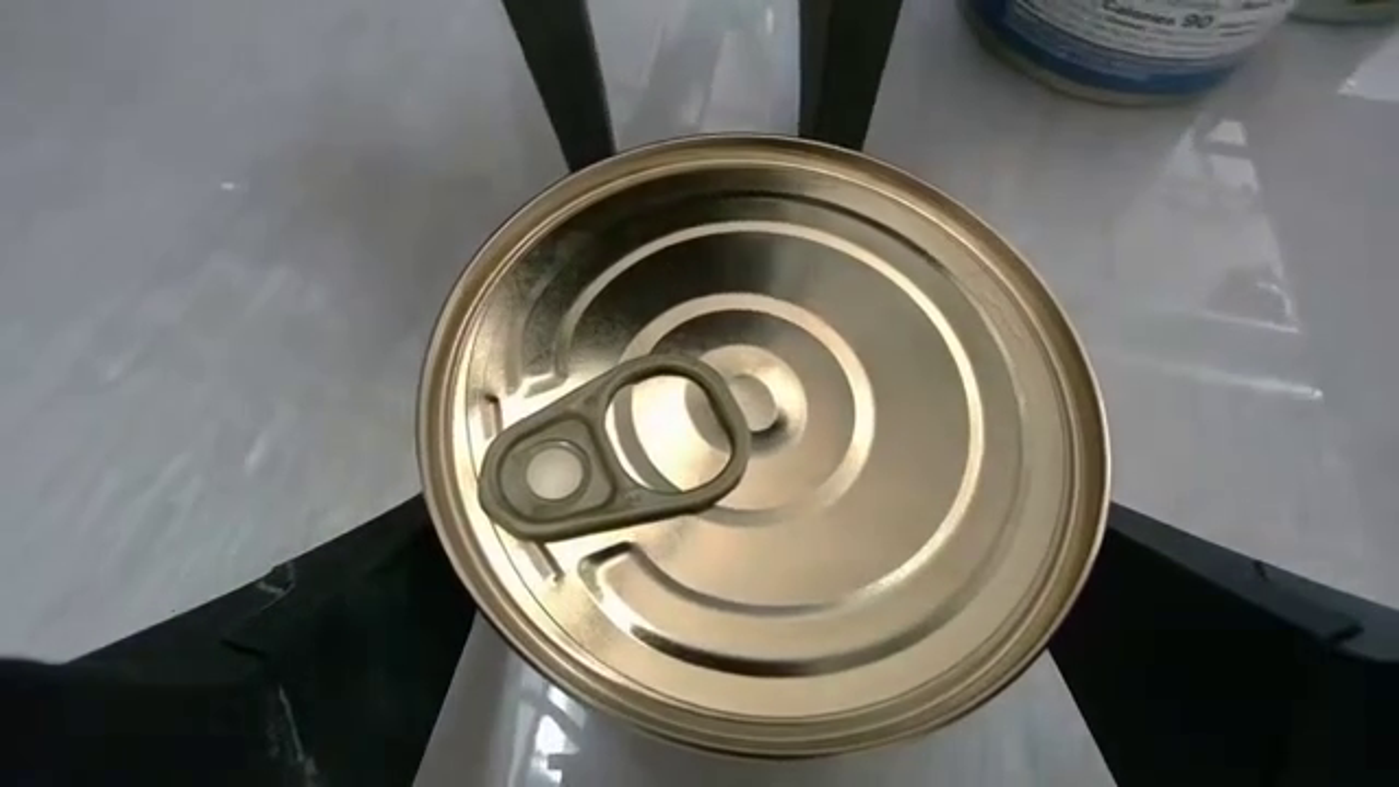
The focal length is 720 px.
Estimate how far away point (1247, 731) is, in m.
0.066
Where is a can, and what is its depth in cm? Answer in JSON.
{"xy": [750, 342], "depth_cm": 9.2}
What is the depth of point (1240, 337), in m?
0.162
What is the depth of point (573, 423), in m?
0.085
